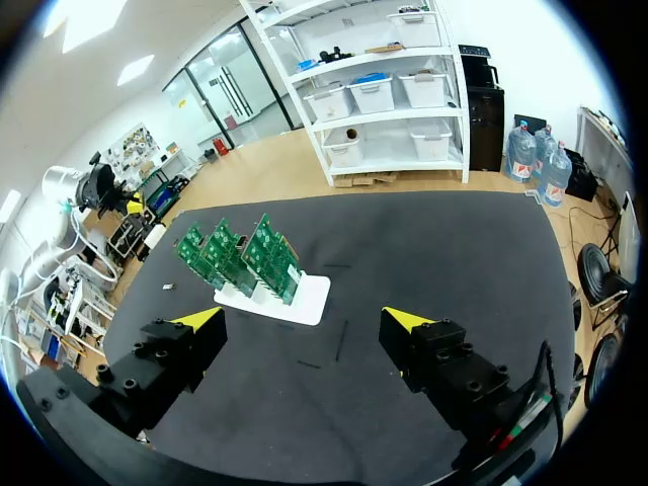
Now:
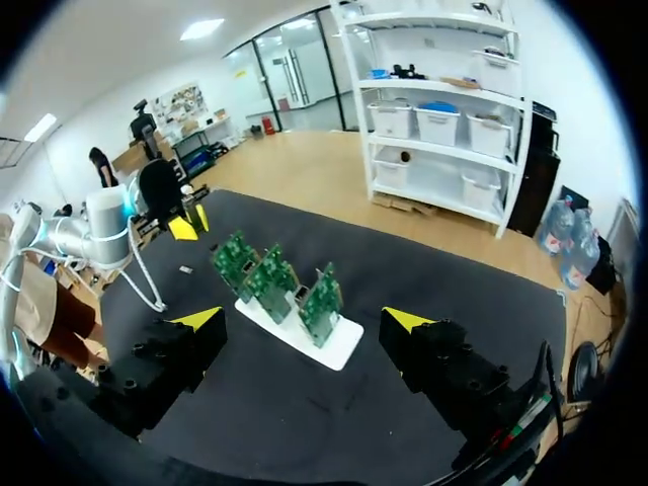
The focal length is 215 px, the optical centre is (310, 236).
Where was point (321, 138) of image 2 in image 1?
[272, 143]
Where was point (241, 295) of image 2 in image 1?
[214, 283]
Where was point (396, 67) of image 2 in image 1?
[322, 54]
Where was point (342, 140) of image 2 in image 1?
[292, 139]
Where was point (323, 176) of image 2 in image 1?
[283, 177]
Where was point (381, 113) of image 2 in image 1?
[317, 101]
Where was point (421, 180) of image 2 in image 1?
[374, 151]
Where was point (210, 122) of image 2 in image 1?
[164, 158]
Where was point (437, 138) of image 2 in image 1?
[377, 106]
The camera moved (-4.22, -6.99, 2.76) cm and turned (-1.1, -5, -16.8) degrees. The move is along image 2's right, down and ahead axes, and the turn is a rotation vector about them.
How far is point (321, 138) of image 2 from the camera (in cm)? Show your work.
In image 1: (272, 143)
Lens distortion: too large to triangulate
Estimated depth ≈ 323.1 cm
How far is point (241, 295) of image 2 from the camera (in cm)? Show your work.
In image 1: (214, 283)
Lens distortion: too large to triangulate
Estimated depth ≈ 32.6 cm
